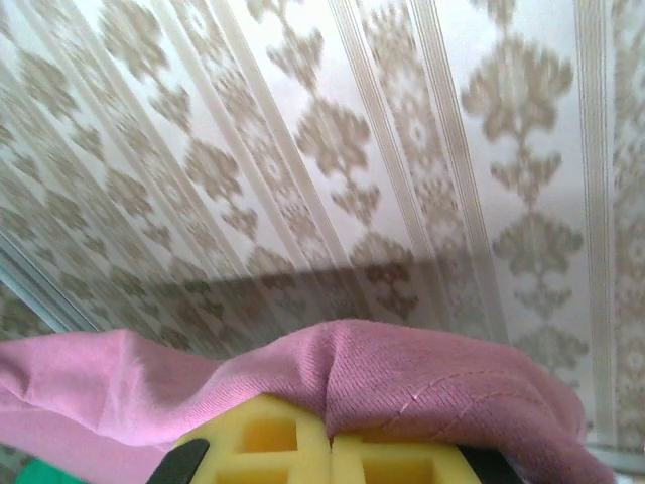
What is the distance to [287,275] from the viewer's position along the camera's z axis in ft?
1.53

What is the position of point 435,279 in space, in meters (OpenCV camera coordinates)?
(0.110, 0.038, 0.392)

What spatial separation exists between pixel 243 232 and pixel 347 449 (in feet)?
1.31

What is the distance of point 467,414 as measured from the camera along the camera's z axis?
2.46 inches

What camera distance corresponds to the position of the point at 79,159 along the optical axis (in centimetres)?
46.2

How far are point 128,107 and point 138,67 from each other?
0.163 ft

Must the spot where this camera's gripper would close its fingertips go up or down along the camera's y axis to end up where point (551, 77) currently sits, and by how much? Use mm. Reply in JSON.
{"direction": "up", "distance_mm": 142}

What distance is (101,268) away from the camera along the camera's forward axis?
610 millimetres

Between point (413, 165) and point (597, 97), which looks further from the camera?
point (413, 165)

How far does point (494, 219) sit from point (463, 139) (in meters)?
0.08

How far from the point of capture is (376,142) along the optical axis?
32.2 cm

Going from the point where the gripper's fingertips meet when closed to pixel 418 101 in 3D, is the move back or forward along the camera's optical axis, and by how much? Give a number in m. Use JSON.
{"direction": "forward", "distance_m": 0.197}

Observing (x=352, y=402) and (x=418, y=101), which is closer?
(x=352, y=402)

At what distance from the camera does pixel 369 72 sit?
28.9cm

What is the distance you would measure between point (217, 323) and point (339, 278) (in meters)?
0.25

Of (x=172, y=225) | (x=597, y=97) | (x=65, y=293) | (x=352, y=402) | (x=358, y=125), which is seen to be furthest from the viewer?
(x=65, y=293)

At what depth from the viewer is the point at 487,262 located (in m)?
0.36

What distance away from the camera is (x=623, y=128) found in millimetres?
256

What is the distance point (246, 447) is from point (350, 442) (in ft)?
0.06

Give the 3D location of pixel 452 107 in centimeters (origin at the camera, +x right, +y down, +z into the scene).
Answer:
(9.2, -9.7, 28.4)

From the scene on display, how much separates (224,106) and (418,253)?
22.5cm

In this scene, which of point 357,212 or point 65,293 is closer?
point 357,212

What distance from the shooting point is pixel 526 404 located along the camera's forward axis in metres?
0.06

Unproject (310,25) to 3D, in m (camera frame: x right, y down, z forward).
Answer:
(-0.011, -0.156, 0.282)

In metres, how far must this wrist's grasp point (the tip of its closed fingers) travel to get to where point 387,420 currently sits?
0.03

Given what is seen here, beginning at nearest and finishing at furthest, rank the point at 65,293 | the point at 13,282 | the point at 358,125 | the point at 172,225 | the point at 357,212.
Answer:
the point at 358,125
the point at 357,212
the point at 172,225
the point at 13,282
the point at 65,293

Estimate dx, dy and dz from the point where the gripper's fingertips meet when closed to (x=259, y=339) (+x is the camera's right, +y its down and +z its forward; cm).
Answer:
(-9.8, 10.8, 48.6)
